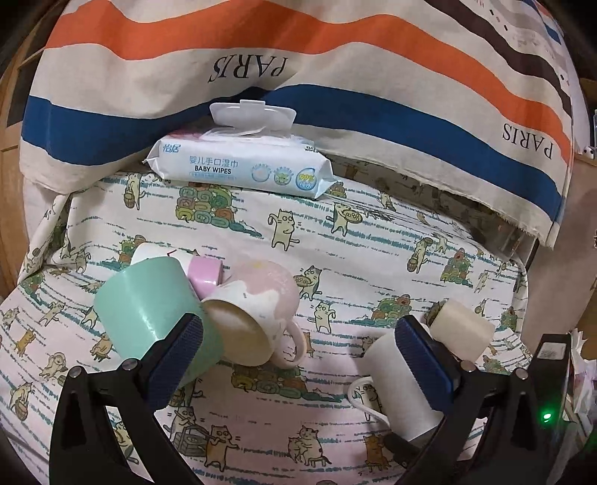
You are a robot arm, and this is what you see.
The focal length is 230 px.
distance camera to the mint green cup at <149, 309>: 0.13 m
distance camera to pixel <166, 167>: 0.21 m
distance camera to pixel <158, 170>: 0.22 m
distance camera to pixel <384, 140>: 0.30 m
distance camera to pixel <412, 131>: 0.28 m
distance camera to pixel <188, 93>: 0.18 m
